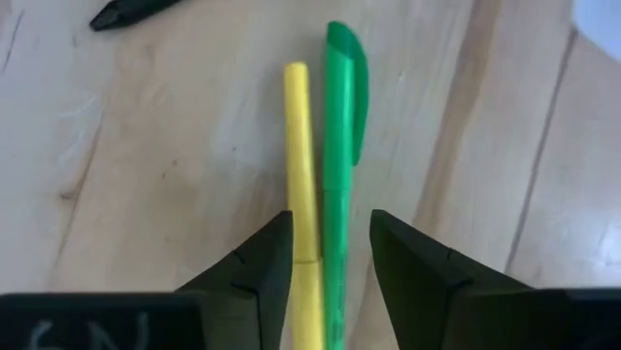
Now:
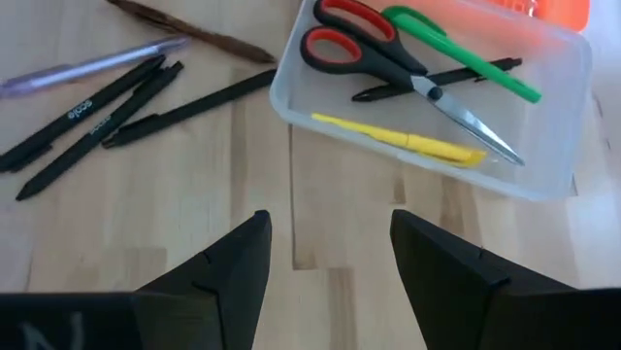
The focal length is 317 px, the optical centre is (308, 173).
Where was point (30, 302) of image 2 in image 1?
on the gripper
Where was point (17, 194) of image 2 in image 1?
[94, 16]
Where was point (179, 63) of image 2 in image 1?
out of view
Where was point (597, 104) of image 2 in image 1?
out of view
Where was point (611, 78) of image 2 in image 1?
out of view
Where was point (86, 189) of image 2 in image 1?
[208, 44]
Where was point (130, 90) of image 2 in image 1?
out of view
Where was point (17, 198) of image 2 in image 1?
[93, 24]
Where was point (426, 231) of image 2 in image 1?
on the gripper
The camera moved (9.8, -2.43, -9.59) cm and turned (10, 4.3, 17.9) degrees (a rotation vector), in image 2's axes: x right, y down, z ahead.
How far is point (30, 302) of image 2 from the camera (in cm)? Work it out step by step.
Match in image 1: it moves with the camera, so can't triangulate
Depth ≈ 3.5 cm
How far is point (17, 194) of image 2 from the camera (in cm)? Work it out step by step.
Match in image 1: (94, 16)
Lens distortion: small
Without the rotation = (94, 16) rotated by (-10, -4.3, -17.9) degrees = (39, 148)
Disparity in y = 148 - 194 = -46 px
Pixels from centre = 148 - 173 = -25 px
Depth = (focal length · move down - pixels from centre · move ahead) / disparity = (317 · (-2.43) - (-25) · (-9.59)) / (-46) = (-770.31 - 239.75) / (-46) = -1010.06 / (-46) = 22.0 cm
